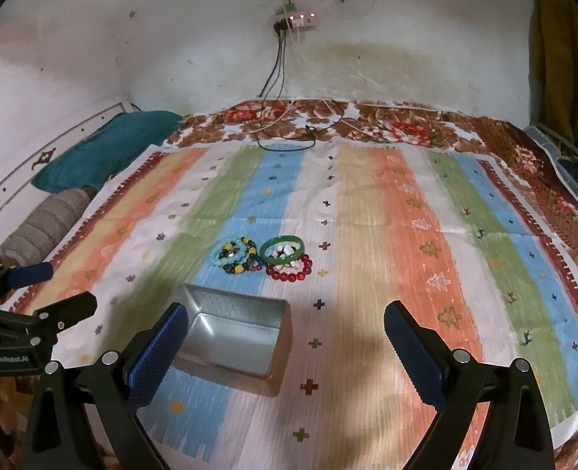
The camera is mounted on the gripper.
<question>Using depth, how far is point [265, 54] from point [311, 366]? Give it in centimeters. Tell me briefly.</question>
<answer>107.8 centimetres</answer>
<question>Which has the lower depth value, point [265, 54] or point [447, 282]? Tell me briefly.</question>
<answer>Point [447, 282], I think.</answer>
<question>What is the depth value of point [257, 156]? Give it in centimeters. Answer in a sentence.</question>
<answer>Point [257, 156] sits about 70.4 centimetres away.</answer>
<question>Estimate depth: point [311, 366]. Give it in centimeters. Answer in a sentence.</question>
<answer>It's 25.5 centimetres away.</answer>
